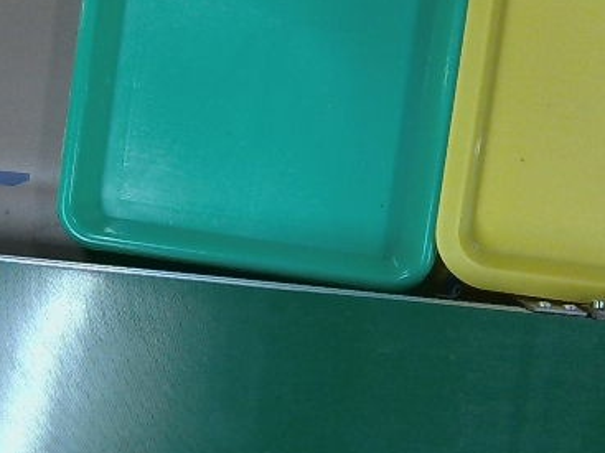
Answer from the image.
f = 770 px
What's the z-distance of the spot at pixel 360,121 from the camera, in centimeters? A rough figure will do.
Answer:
52
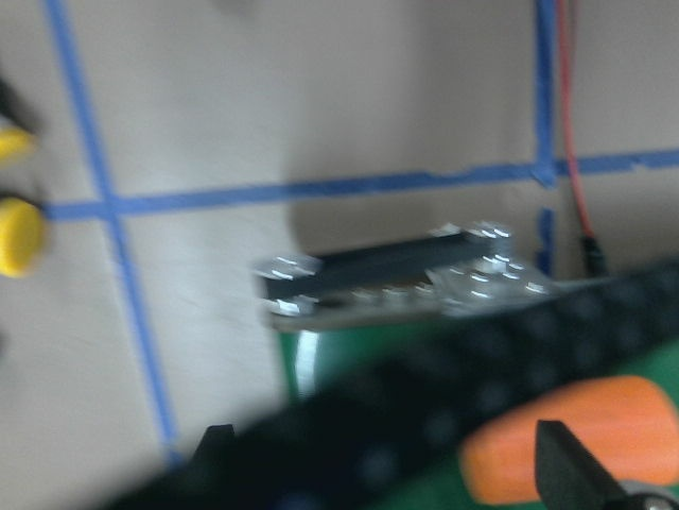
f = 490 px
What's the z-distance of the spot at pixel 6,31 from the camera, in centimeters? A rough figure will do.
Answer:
24
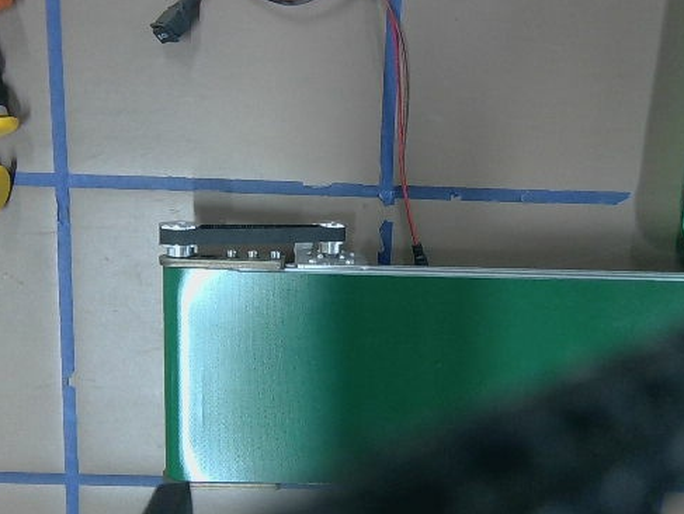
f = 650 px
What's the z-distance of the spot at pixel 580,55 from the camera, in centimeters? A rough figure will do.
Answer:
48
